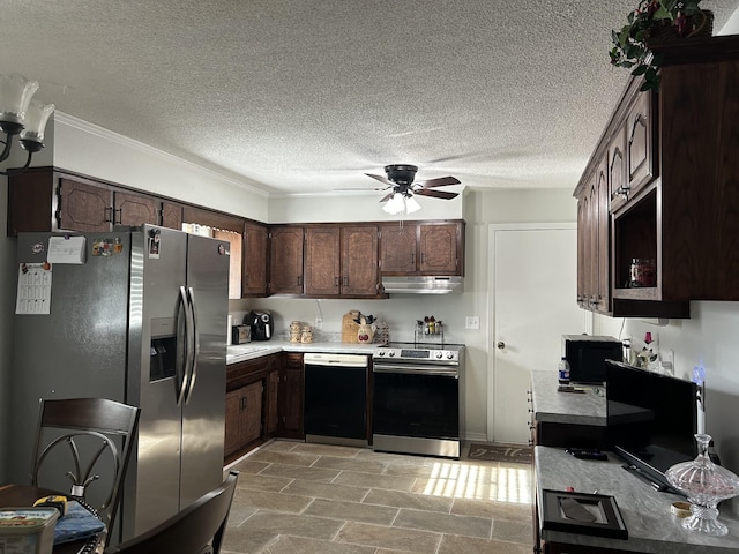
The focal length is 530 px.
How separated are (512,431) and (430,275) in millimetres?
1771

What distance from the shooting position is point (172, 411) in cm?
315

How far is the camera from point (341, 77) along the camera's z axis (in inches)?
101

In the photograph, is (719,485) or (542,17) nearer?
(719,485)

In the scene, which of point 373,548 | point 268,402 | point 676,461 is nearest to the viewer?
point 676,461

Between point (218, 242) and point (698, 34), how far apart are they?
2.96 m

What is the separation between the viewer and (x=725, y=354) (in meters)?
1.88

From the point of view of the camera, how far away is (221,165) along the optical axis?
4422 mm

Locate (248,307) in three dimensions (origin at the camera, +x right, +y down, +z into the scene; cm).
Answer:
(-136, 35, 600)

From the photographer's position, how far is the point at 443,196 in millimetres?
4199

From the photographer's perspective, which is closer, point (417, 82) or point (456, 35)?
point (456, 35)

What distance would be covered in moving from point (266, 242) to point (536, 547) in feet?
13.4

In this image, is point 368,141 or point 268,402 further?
point 268,402

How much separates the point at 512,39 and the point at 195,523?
206 cm

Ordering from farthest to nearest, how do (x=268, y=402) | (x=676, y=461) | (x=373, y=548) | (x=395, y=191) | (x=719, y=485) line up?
(x=268, y=402) → (x=395, y=191) → (x=373, y=548) → (x=676, y=461) → (x=719, y=485)

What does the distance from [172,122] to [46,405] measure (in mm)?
1830

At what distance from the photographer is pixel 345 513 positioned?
3643 mm

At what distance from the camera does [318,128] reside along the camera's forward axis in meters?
3.36

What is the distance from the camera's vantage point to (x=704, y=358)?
82.3 inches

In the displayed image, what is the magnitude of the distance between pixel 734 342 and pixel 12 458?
3671 mm

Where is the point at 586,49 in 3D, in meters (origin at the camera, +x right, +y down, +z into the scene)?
(0.92, -0.97, 2.26)

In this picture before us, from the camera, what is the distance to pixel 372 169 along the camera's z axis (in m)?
4.44

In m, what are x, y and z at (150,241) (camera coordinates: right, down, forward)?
(-1.23, -0.20, 2.98)
